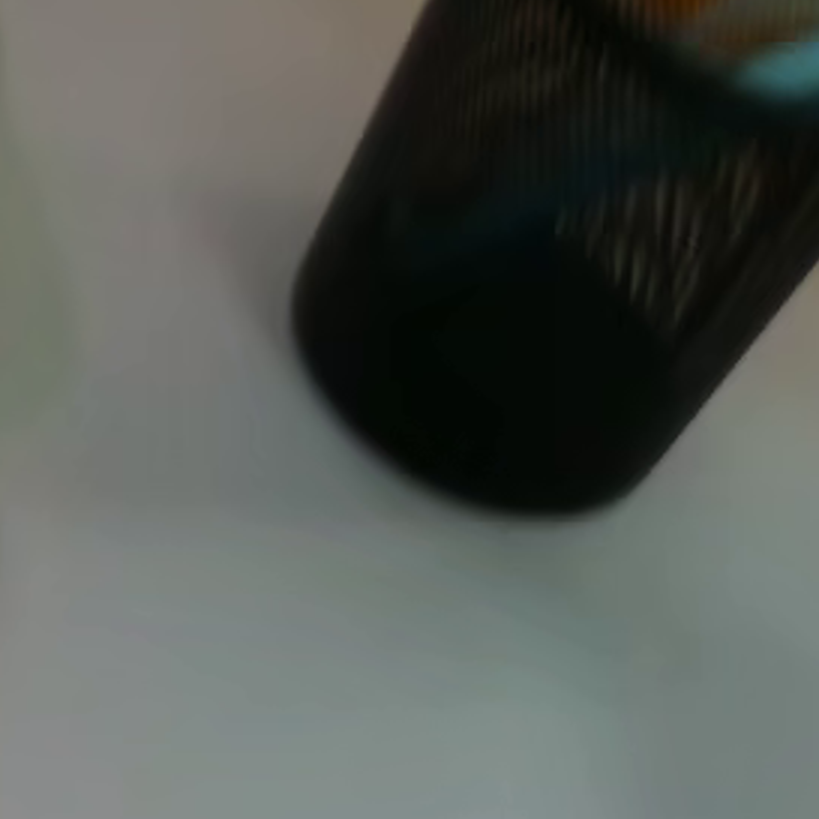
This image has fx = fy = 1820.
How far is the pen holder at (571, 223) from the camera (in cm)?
31.6
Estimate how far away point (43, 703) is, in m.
0.275
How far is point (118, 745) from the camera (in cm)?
27.7
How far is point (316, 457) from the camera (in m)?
0.324
